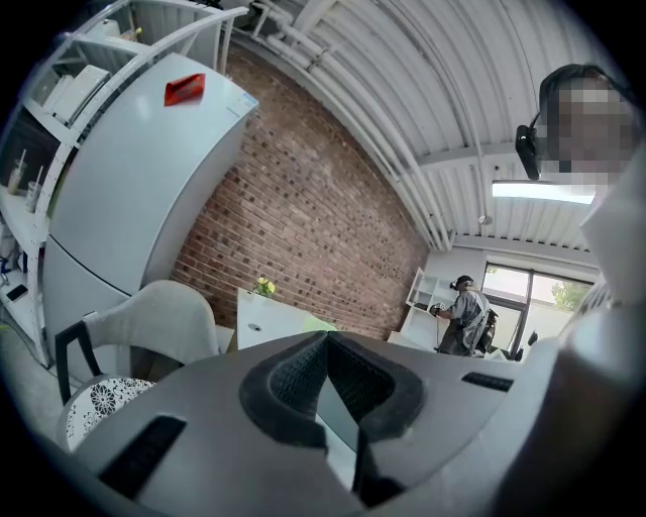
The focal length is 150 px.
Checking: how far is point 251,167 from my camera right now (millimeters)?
976 millimeters
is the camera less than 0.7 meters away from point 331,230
No
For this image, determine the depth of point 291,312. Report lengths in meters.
1.010 meters
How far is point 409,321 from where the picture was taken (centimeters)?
251.6 centimeters
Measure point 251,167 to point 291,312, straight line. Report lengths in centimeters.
110.0 centimeters
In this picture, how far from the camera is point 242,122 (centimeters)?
45.7 centimeters
